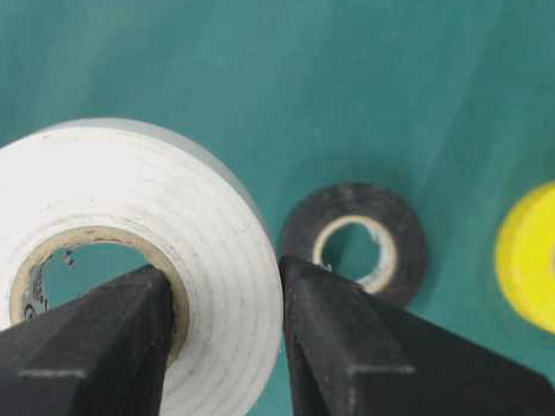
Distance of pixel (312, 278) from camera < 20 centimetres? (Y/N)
Y.

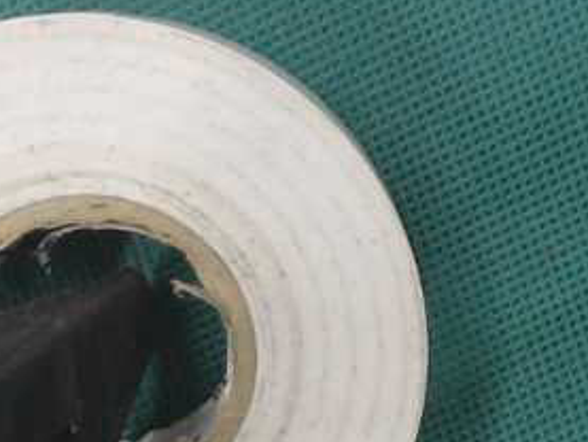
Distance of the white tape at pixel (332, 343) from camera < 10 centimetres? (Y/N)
N.

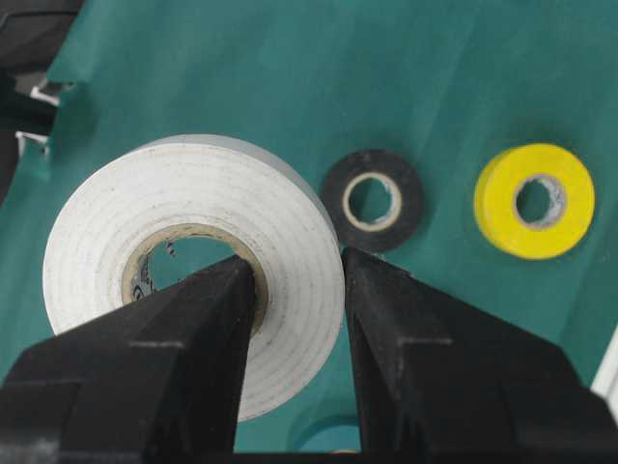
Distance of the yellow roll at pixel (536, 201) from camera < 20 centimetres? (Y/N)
N.

